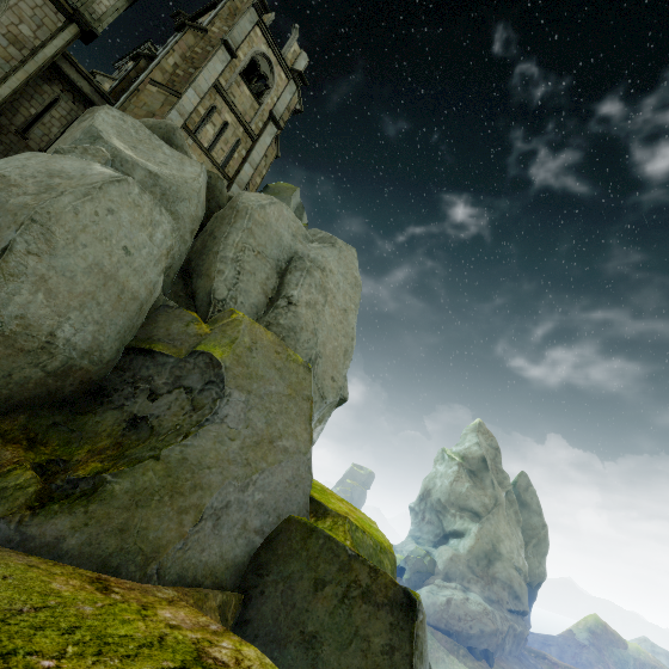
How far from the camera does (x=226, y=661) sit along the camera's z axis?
14.7 ft

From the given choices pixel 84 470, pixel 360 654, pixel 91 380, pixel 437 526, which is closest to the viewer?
pixel 360 654

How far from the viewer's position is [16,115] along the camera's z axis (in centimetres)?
1552

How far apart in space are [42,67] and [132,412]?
15425 mm

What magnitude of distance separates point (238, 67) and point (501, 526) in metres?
55.7

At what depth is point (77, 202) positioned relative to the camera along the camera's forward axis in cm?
830

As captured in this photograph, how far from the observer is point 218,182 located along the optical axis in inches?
649

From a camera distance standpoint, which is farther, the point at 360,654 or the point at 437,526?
the point at 437,526

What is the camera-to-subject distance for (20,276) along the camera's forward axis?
302 inches

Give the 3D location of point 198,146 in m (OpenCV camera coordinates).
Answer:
(-6.71, -9.35, 19.54)

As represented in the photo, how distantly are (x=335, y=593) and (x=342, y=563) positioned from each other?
23.9 inches

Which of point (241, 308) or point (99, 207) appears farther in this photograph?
point (241, 308)

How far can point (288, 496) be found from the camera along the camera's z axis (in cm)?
920

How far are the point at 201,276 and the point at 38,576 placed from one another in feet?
35.1

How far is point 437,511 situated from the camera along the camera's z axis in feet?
176

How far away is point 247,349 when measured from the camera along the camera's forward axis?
10501mm

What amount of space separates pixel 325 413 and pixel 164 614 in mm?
12210

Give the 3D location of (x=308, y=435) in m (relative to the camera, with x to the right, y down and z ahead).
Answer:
(-0.69, 2.76, 10.41)

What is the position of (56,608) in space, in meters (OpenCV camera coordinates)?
(-3.15, 3.12, 4.43)

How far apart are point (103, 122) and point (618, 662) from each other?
80596 mm

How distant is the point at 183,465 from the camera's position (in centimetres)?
798

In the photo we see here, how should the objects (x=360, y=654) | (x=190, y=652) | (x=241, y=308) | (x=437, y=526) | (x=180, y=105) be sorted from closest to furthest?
(x=190, y=652) < (x=360, y=654) < (x=241, y=308) < (x=180, y=105) < (x=437, y=526)

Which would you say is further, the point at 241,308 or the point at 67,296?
the point at 241,308
